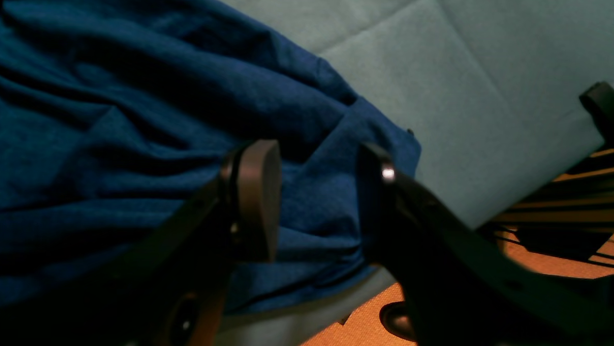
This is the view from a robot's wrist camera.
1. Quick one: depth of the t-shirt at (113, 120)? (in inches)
6.5 inches
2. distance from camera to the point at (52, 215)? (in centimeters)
14.7 centimeters
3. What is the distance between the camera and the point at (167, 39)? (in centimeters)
17.4 centimeters
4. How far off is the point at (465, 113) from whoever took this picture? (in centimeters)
21.0 centimeters
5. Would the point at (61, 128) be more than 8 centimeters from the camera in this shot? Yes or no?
yes
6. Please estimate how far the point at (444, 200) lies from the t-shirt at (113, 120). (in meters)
0.216 meters
